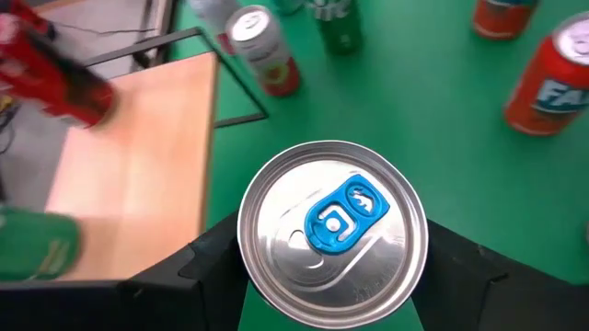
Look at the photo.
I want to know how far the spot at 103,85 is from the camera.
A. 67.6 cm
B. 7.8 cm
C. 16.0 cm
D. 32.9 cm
D
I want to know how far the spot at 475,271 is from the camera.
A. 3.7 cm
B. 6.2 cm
B
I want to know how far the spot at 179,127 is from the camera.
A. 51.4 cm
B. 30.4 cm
B
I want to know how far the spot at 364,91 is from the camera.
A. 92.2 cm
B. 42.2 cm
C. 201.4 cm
B
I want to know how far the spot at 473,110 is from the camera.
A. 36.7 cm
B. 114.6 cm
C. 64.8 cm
A
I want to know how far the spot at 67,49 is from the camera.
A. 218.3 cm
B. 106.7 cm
A
